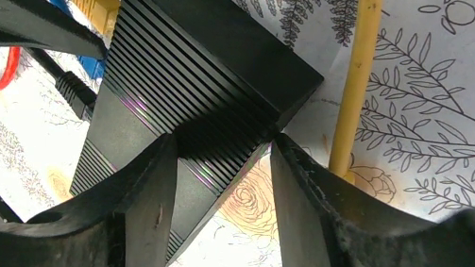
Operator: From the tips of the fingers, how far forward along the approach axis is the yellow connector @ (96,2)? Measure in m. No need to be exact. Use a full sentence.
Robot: Looking down the gripper's axis, the fingertips are behind the yellow connector @ (96,2) by 0.05 m.
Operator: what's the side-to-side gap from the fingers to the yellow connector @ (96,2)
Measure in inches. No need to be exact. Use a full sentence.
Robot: Laterally, the yellow connector @ (96,2) lies away from the gripper tips by 2 in to the left.
